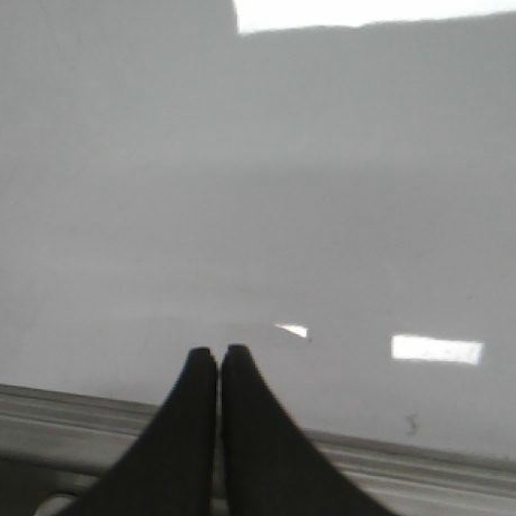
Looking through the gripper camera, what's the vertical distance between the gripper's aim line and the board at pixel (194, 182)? You need 0.028 m up.
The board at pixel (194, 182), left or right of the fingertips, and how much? 0.008 m left, more or less.
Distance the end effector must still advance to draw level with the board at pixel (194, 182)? Roughly 0.063 m.
